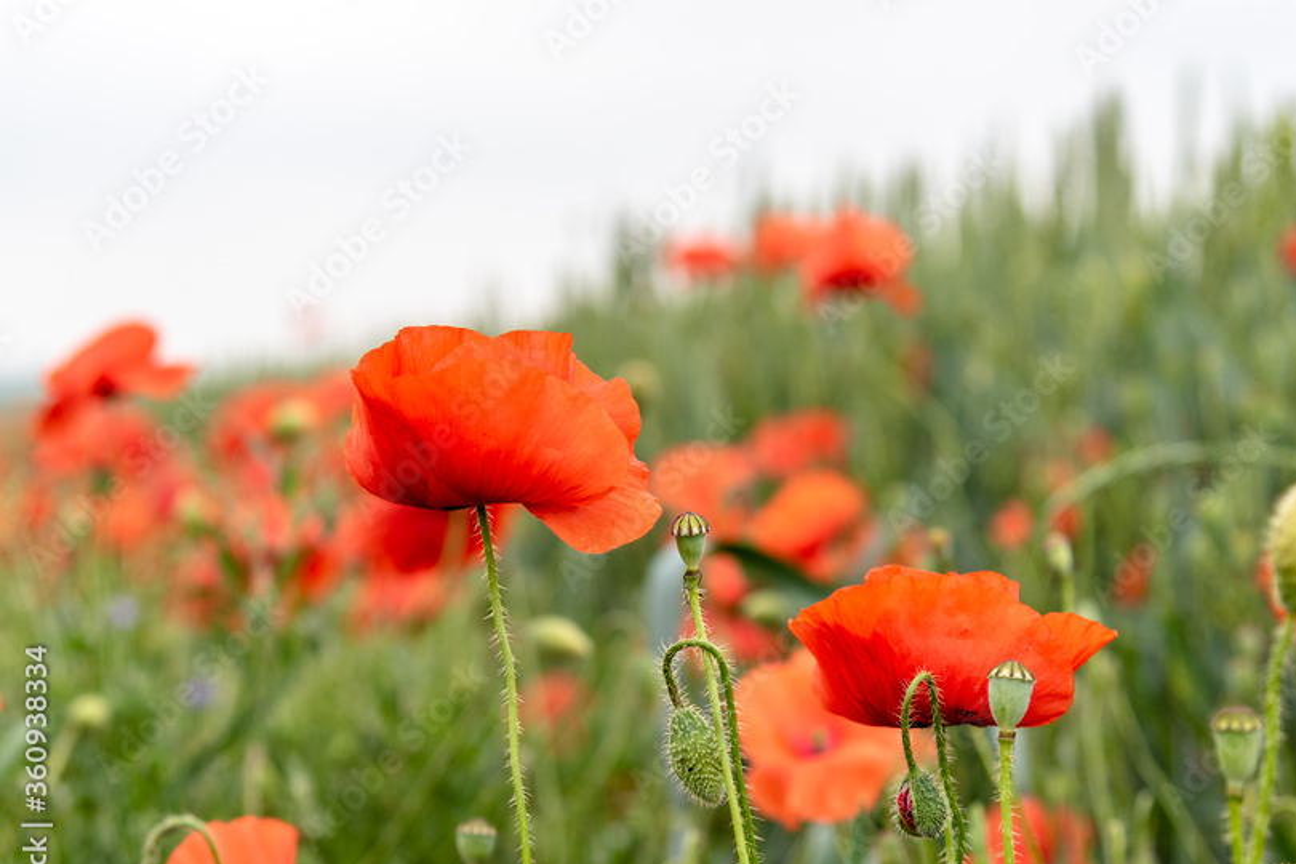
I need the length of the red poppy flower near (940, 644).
Based on the photo, the length of the red poppy flower near (940, 644) is estimated at 67 mm.
